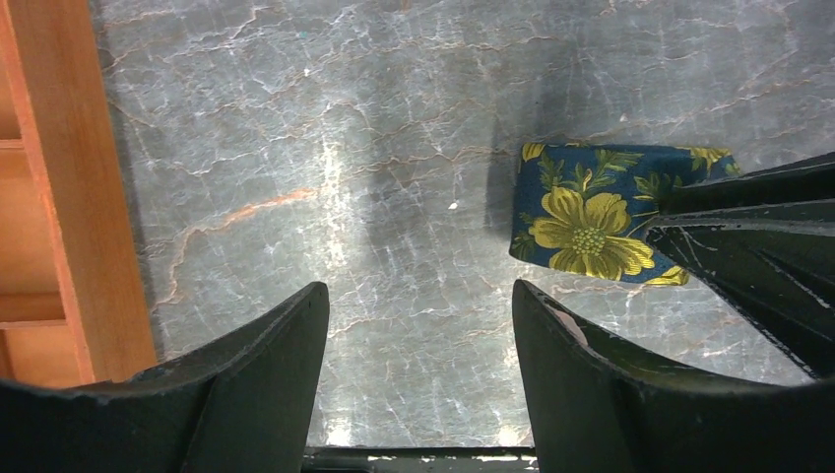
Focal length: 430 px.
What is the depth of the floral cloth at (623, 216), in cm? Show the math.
Actual span ≈ 5.6 cm
Edge pixels: (620, 280), (628, 146)
Span in pixels = √((628 - 620)² + (280 - 146)²) = 134 px
Distance from the camera = focal length × actual span / span in pixels = 430 × 5.6 / 134 = 18.0 cm
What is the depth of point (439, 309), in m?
0.26
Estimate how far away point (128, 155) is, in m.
0.23
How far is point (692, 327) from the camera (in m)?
0.27
